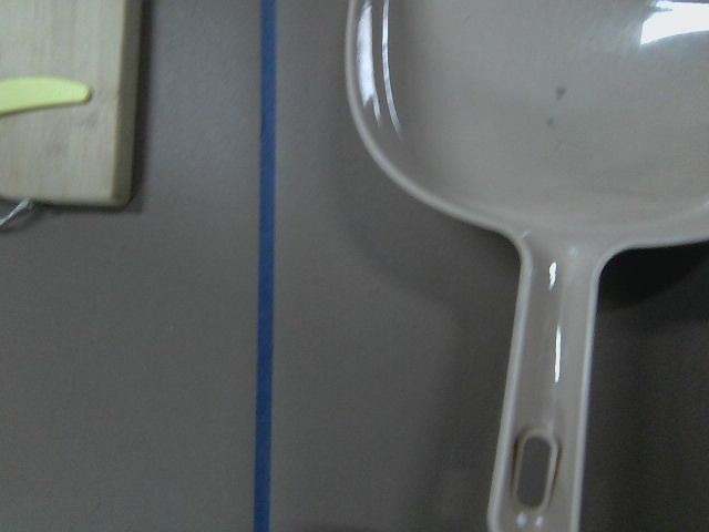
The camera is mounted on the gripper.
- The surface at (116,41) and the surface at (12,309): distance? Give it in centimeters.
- 19.2 centimeters.
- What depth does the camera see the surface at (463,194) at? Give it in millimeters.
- 285 millimeters.
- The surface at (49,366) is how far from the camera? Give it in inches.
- 13.5 inches.
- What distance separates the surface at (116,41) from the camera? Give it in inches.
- 12.8 inches.
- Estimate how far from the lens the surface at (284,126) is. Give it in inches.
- 12.3 inches.
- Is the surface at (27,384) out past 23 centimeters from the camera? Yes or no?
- Yes.
